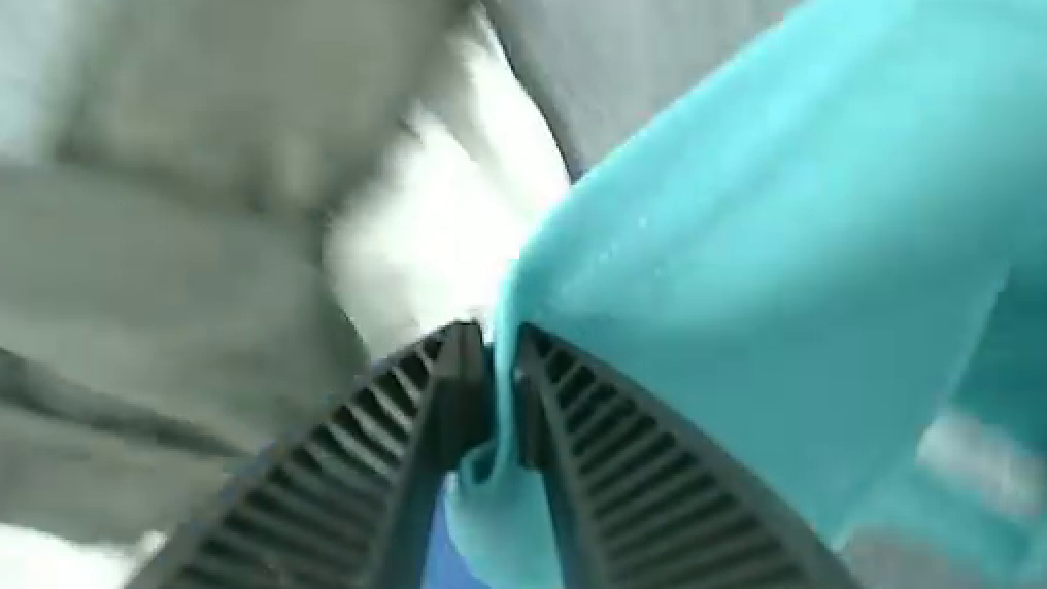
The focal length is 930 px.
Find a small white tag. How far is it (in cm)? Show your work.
Pixel: (975, 456)
Edges: (971, 491), (1005, 435)
Apparent span = sqrt((1005 - 971)^2 + (491 - 435)^2) = 66 px
Actual span: about 1.5 cm
Distance = focal length * actual span / apparent span = 930 * 1.5 / 66 = 21.1 cm
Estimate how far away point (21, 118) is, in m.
0.370
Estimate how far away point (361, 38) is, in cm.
26.9
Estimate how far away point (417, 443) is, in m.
0.104
